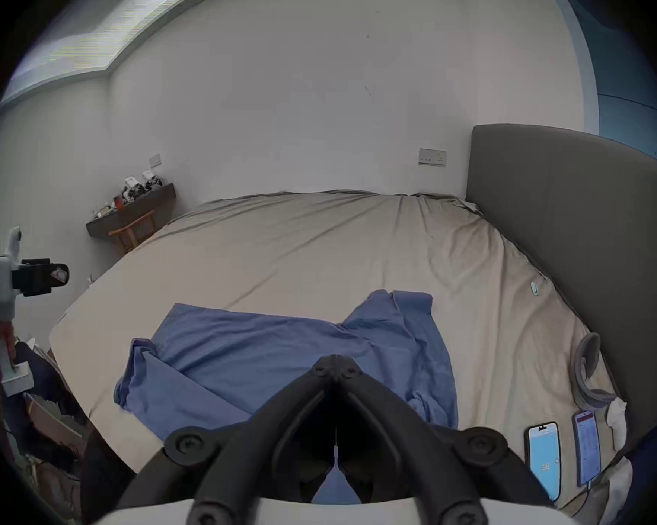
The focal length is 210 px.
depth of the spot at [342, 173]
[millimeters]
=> 1266
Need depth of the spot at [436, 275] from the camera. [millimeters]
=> 534
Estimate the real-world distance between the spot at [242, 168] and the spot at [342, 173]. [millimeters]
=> 701
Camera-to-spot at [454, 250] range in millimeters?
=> 639
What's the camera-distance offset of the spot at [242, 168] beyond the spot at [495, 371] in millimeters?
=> 1056
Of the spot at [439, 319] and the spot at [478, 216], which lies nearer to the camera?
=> spot at [439, 319]
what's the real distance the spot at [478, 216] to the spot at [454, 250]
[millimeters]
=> 488
